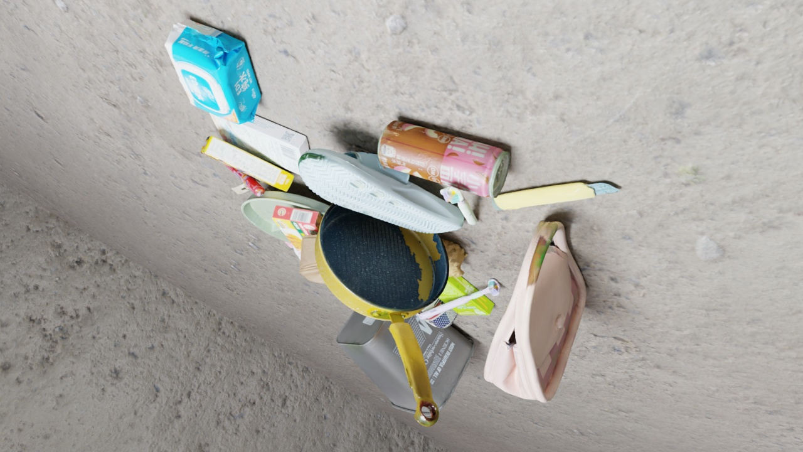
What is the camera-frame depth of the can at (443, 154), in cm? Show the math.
Edge pixels: (379, 139), (506, 177)
Real size across the line of sight: about 15.4 cm
Apparent size = sqrt((506 - 379)^2 + (177 - 139)^2) = 133 px
Focal length: about 580 px
Distance from the camera = focal length * real size / apparent size = 580 * 15.4 / 133 = 67.2 cm
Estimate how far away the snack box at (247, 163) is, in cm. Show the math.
Edge pixels: (205, 143), (291, 184)
Real size across the line of sight: about 15.2 cm
Apparent size = sqrt((291 - 205)^2 + (184 - 143)^2) = 95 px
Distance from the camera = focal length * real size / apparent size = 580 * 15.2 / 95 = 92.8 cm
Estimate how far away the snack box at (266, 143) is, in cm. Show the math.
Edge pixels: (210, 114), (300, 157)
Real size across the line of sight: about 15.2 cm
Apparent size = sqrt((300 - 210)^2 + (157 - 114)^2) = 100 px
Distance from the camera = focal length * real size / apparent size = 580 * 15.2 / 100 = 88.2 cm
